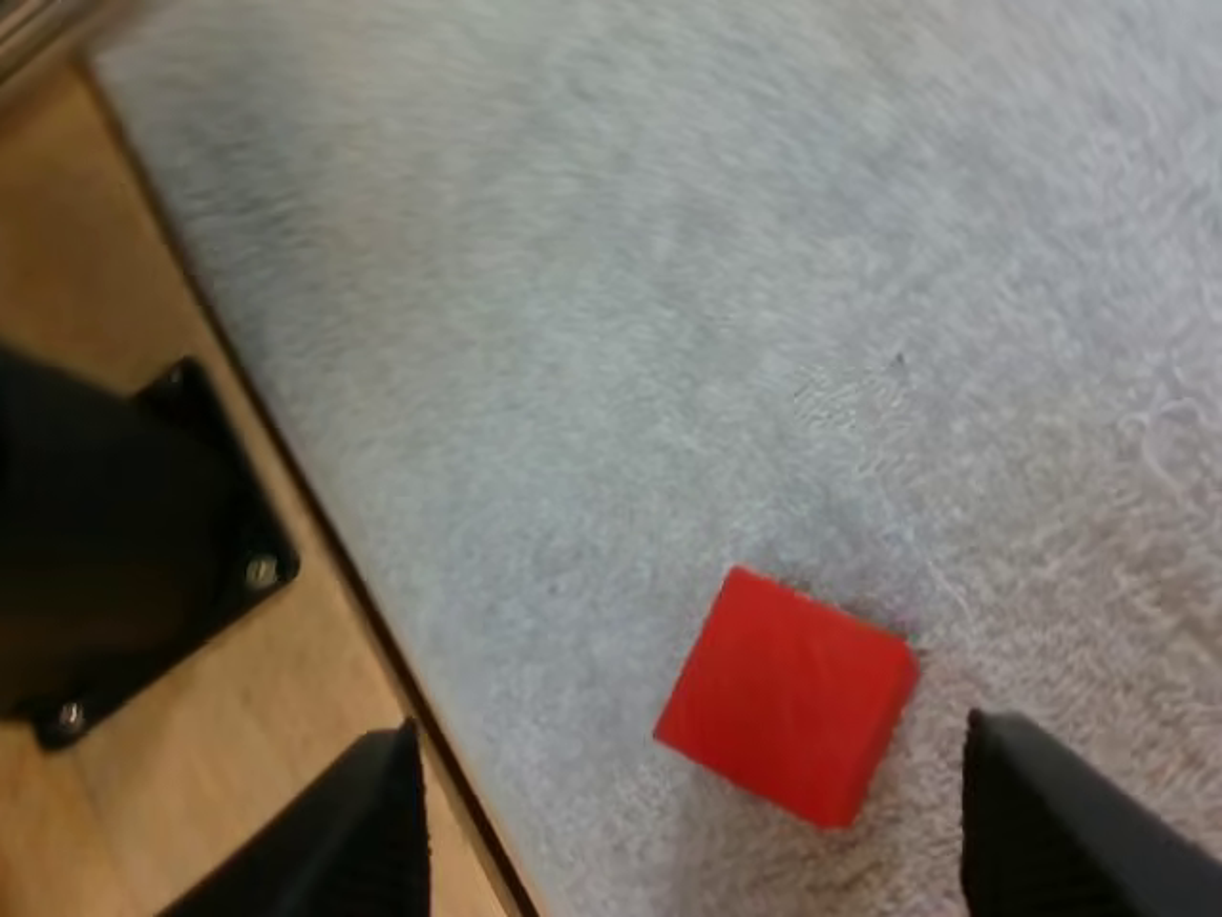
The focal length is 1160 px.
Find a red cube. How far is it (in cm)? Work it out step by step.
Pixel: (783, 696)
Endpoints: (689, 652), (886, 745)
Apparent size = √((886 − 689)² + (745 − 652)²) = 218 px
True size ≈ 4.2 cm
Distance = focal length × true size ÷ apparent size = 1160 × 4.2 ÷ 218 = 22.3 cm
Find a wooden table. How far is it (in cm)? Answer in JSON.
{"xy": [77, 249], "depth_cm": 36.2}
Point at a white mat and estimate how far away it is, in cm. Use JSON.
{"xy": [629, 287], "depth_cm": 30.0}
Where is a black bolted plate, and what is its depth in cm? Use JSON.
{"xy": [233, 520], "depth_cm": 31.5}
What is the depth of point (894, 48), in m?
0.293
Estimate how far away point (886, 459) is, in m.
0.269
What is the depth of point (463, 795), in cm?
28.2
